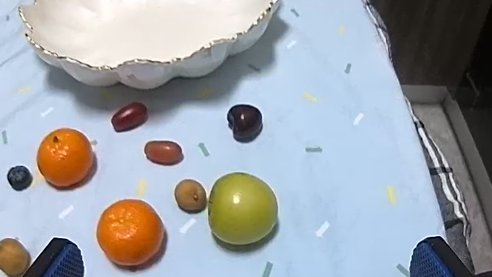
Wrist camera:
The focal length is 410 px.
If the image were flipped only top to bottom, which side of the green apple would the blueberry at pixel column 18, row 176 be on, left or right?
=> Left.
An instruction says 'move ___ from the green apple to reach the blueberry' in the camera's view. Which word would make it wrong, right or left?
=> Right.
